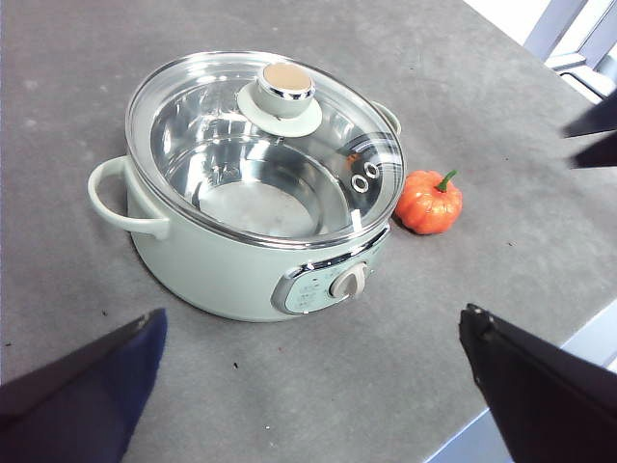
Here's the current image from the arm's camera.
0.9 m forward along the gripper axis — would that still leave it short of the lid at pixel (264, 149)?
no

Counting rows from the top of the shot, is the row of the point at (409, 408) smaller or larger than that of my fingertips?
larger

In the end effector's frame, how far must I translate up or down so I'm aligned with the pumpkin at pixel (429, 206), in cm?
8.2 cm down

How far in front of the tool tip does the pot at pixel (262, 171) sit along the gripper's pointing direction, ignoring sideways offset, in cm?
about 38.8 cm

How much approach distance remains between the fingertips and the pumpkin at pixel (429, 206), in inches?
about 15.0 in

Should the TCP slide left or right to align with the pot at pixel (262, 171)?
left

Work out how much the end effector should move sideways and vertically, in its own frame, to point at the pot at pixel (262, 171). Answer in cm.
6.2 cm left, 4.0 cm down

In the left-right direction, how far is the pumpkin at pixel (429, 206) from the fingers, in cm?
13.5 cm right

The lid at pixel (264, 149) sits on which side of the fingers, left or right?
left

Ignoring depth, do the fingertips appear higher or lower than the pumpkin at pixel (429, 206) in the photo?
lower

